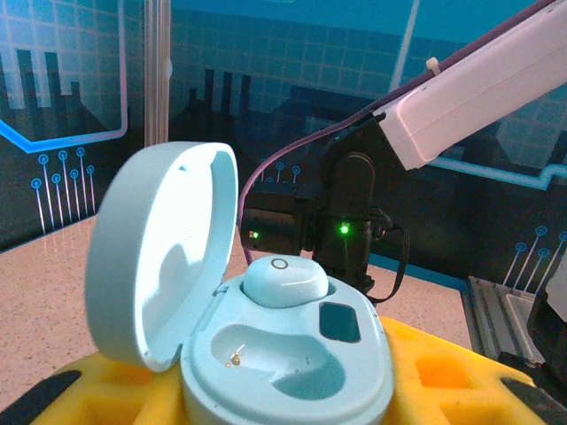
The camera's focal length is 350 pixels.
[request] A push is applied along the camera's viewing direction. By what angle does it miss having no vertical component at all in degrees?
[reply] 23 degrees
